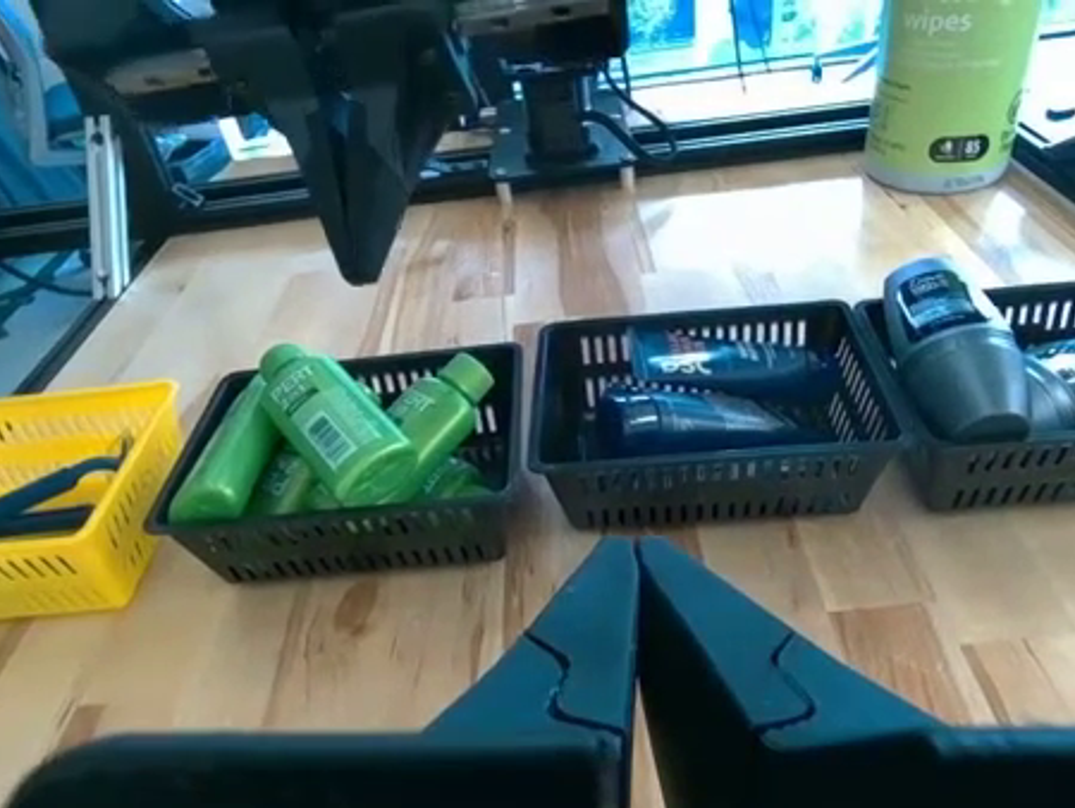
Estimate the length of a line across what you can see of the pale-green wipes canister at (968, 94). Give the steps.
Physical size ≈ 9.7 cm
Opposite edges: (877, 83), (1019, 101)
Apparent size = √((1019 − 877)² + (101 − 83)²) = 143 px
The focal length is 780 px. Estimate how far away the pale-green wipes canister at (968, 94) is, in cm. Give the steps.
Distance from the camera = focal length × physical size ÷ apparent size = 780 × 9.7 ÷ 143 = 52.9 cm
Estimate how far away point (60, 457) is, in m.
0.41
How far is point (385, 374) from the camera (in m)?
0.39
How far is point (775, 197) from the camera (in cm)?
60.5
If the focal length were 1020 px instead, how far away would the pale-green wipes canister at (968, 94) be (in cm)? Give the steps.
Distance from the camera = focal length × physical size ÷ apparent size = 1020 × 9.7 ÷ 143 = 69.2 cm
